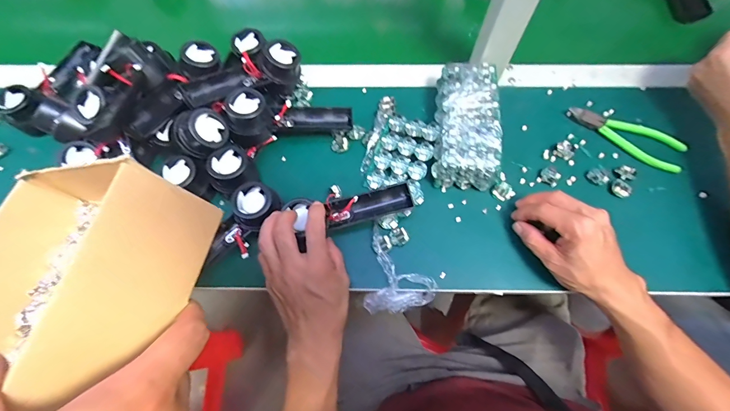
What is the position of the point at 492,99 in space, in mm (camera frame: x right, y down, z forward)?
(165, -136, 445)

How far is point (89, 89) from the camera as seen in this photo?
1.338 ft

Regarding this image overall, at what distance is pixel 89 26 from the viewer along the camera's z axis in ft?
4.917

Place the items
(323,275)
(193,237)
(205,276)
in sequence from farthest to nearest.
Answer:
(205,276) > (323,275) > (193,237)

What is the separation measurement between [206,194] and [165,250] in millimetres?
253

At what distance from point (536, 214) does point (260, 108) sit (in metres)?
0.353

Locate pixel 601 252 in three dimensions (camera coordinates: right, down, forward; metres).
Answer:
(0.243, 0.048, 0.354)

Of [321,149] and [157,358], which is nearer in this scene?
[157,358]

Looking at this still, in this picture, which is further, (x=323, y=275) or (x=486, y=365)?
(x=486, y=365)

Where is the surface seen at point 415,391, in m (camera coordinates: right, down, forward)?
(0.069, 0.258, 0.477)

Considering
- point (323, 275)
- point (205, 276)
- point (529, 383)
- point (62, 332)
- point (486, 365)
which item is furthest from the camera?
point (486, 365)

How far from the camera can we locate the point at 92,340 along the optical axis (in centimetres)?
17.6

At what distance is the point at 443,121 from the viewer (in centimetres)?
44.5

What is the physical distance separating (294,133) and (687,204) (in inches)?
20.29

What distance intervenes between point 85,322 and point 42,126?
39.2 cm

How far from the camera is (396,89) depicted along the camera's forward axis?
1.685 ft

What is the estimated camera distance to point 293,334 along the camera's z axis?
35.4cm

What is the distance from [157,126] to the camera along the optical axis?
43.9 cm

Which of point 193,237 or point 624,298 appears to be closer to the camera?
point 193,237

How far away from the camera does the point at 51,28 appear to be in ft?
4.877

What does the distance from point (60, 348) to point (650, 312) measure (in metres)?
0.484

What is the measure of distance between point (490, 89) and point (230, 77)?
0.341 metres

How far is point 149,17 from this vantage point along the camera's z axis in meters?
1.444
